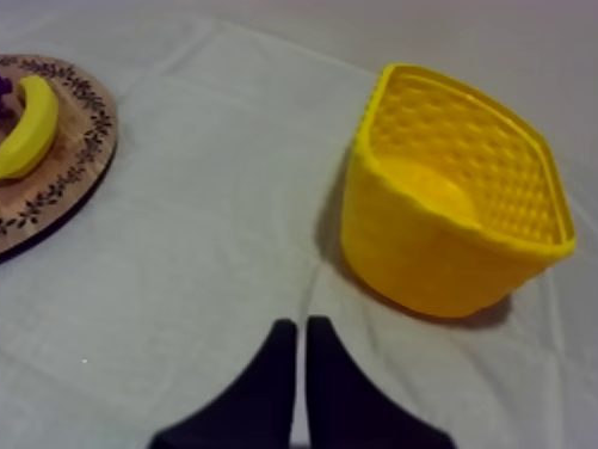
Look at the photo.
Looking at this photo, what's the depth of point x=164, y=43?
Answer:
525 millimeters
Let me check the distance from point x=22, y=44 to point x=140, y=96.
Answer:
196 millimeters
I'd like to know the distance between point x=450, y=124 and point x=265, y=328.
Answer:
281 millimeters
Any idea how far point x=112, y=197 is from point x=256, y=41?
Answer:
343 millimeters
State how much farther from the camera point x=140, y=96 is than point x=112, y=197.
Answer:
99 millimeters
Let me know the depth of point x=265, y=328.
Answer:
303 millimeters
